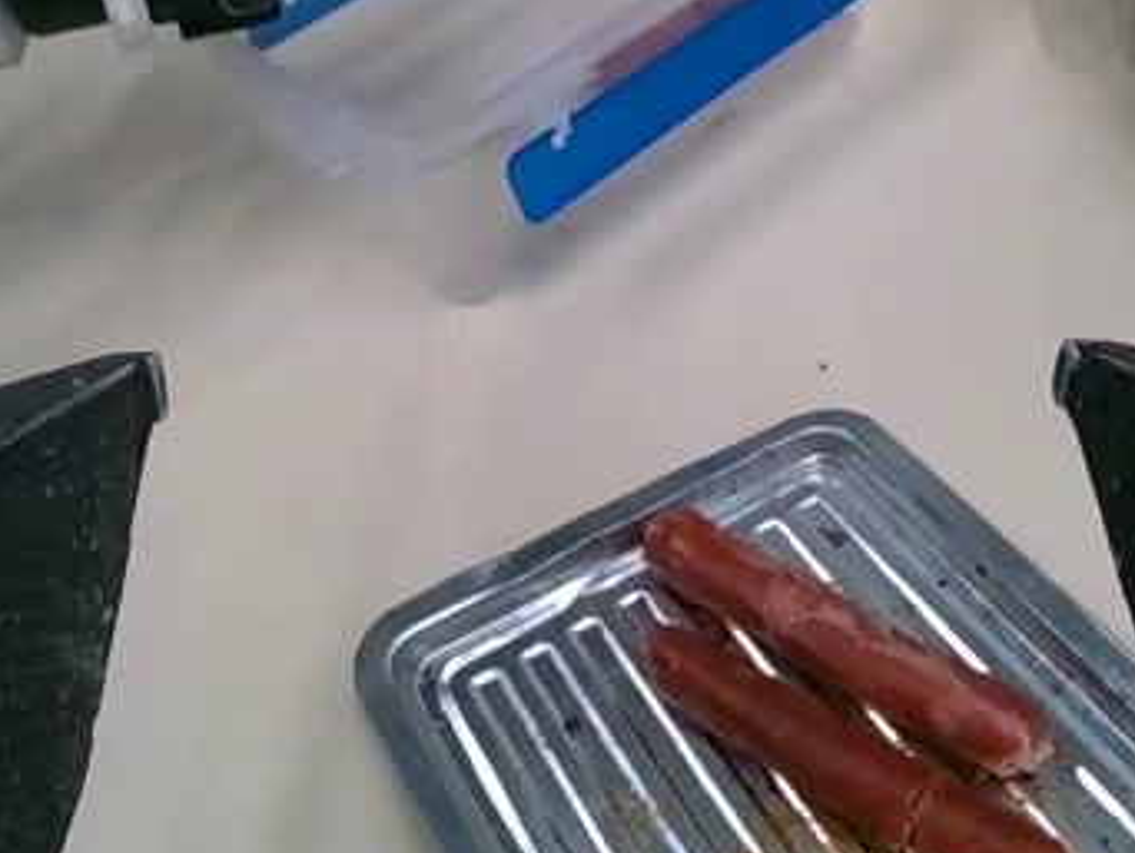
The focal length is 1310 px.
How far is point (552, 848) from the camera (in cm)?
25.6
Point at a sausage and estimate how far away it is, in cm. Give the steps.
Pixel: (970, 715)
Edge pixels: (646, 537), (1048, 757)
Size in the image = sqrt((1048 - 646)**2 + (757 - 537)**2) = 458 px
Actual size ~ 9.3 cm
Distance = focal length * actual size / size in the image = 1310 * 9.3 / 458 = 26.6 cm
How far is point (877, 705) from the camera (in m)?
0.260
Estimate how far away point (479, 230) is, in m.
0.369
